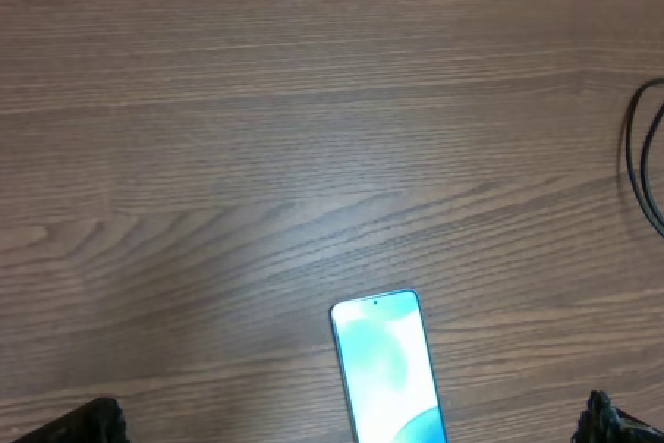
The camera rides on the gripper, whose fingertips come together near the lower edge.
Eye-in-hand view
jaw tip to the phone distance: 12 inches
